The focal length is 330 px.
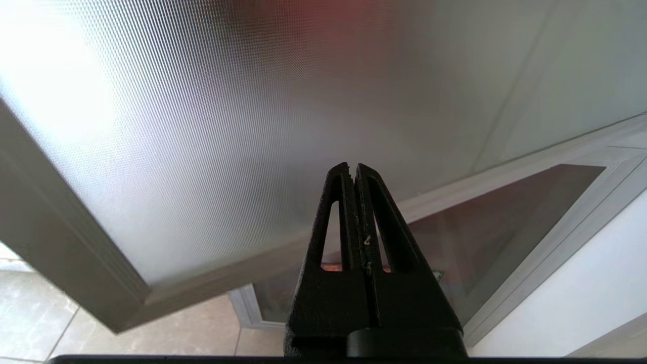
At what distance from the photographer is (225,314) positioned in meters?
1.164

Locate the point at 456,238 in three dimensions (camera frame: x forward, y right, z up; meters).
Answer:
(0.578, 0.230, -0.096)

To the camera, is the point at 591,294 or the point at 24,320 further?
the point at 24,320

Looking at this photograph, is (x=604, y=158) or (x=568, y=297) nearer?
(x=604, y=158)

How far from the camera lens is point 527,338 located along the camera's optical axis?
70.2 cm

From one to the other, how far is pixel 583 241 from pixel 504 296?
22.1cm

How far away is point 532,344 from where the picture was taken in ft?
2.233

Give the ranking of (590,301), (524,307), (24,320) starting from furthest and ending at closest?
1. (24,320)
2. (524,307)
3. (590,301)

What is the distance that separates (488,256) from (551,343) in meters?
0.216

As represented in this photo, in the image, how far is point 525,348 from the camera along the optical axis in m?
0.703

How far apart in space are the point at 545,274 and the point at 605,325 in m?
0.128

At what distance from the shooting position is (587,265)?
0.552 meters

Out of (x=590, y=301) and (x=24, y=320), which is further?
(x=24, y=320)

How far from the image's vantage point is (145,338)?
1.099 meters

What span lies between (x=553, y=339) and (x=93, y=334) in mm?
1321

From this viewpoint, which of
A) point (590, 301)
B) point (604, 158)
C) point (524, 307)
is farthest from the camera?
point (524, 307)

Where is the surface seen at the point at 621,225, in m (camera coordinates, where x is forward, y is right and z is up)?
(0.491, 0.444, -0.062)

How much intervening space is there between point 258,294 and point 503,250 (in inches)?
21.96

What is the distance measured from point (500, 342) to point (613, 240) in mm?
423

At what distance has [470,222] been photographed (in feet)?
1.779

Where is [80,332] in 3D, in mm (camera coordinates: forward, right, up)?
(1103, -827, -501)

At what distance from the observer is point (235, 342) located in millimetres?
1105

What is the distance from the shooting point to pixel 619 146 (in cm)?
40.8
